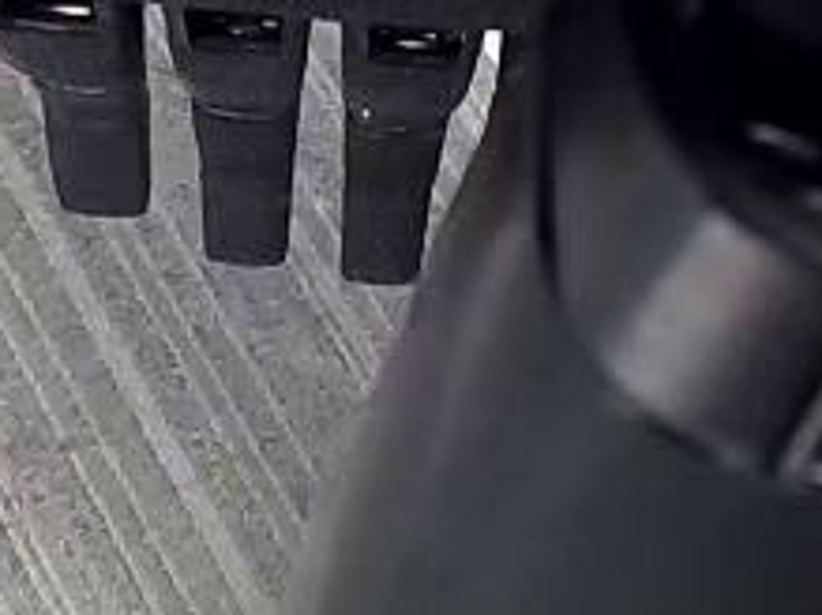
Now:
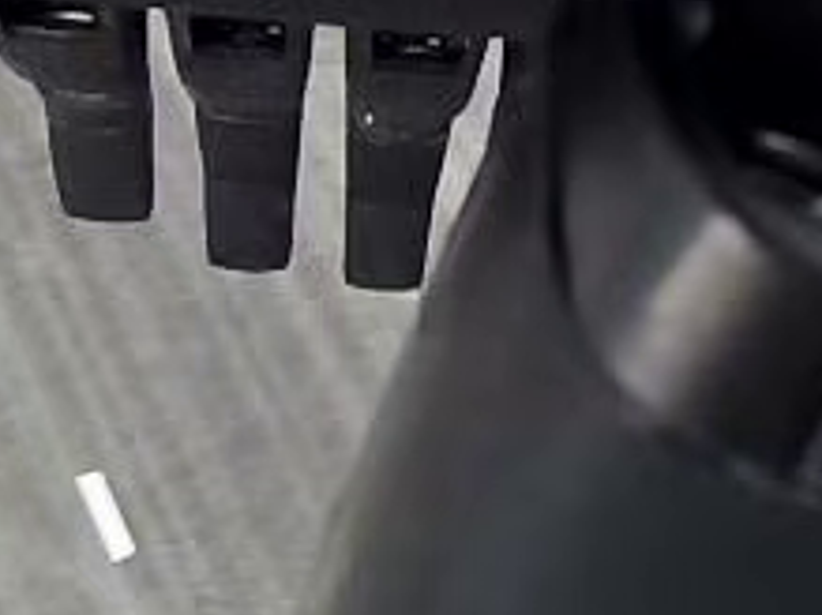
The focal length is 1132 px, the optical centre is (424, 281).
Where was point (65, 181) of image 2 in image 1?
on the gripper
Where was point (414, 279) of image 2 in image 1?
on the gripper
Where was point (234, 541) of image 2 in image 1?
out of view
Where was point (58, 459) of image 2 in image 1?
out of view
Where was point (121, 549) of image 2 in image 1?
out of view
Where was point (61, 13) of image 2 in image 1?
on the gripper
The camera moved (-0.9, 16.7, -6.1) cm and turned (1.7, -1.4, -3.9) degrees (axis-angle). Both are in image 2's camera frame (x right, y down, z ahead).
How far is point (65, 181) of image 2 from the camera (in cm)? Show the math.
Same point in image 1: it moves with the camera, so can't triangulate
Depth ~ 15.2 cm
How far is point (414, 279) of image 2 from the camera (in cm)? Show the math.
Same point in image 1: it moves with the camera, so can't triangulate
Depth ~ 15.1 cm
